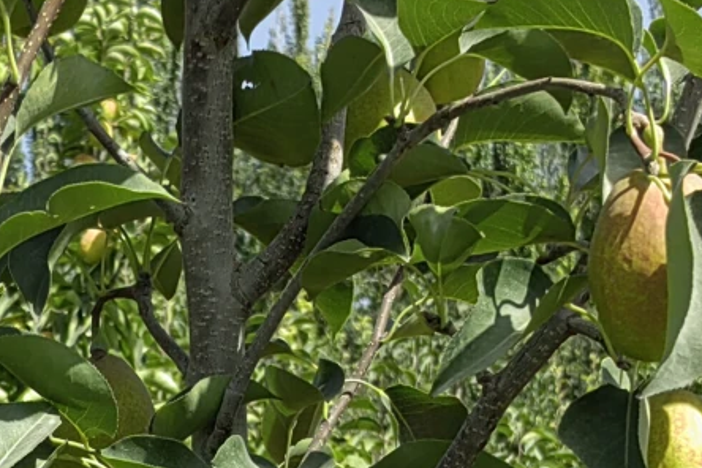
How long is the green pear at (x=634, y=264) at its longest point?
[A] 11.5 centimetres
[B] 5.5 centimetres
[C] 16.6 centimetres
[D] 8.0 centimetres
[D] 8.0 centimetres
